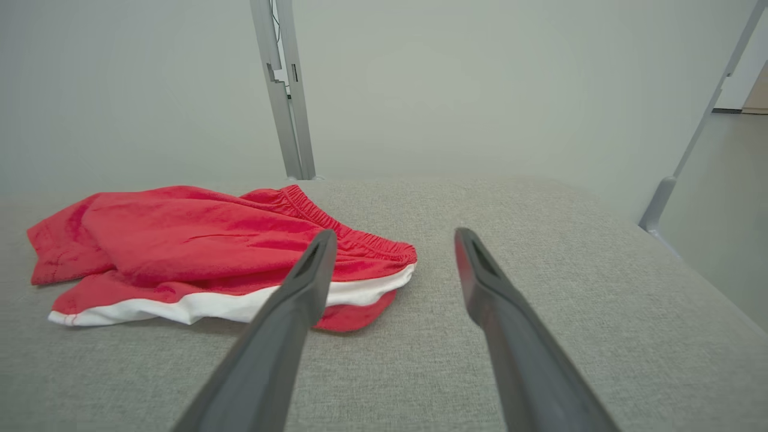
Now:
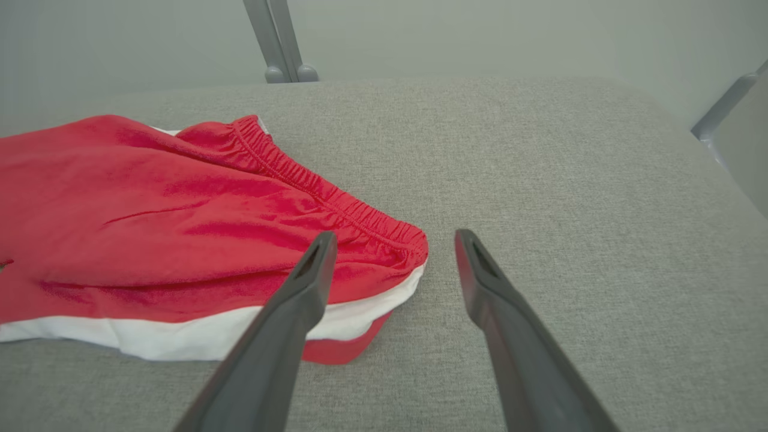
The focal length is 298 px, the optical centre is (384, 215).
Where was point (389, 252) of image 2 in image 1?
[389, 259]
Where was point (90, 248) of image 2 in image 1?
[178, 251]
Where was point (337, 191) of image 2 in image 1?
[352, 230]
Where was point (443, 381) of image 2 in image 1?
[433, 348]
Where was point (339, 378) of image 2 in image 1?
[353, 346]
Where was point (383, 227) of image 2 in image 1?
[385, 246]
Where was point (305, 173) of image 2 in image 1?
[329, 219]
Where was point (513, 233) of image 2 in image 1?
hidden
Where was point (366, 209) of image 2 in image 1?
[373, 237]
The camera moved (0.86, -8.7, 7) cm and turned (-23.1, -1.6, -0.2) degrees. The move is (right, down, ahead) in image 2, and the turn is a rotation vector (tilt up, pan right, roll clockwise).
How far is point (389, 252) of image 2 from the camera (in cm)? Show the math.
Same point in image 1: (389, 259)
Lens distortion: small
With the camera's turn undone = (389, 259) rotated by (23.1, 1.6, 0.2) degrees = (398, 137)
Disparity in y = 137 − 252 = -115 px
Pixels from centre = 137 − 215 = -78 px
Depth = (focal length × move down − pixels from centre × move ahead) / disparity = (298 × (-8.7) − (-78) × 7) / (-115) = (-2592.6 − (-546)) / (-115) = -2046.6 / (-115) = 17.8 cm
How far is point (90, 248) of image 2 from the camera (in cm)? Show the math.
Same point in image 1: (178, 251)
Lens distortion: too large to triangulate
Estimated depth ≈ 16.4 cm
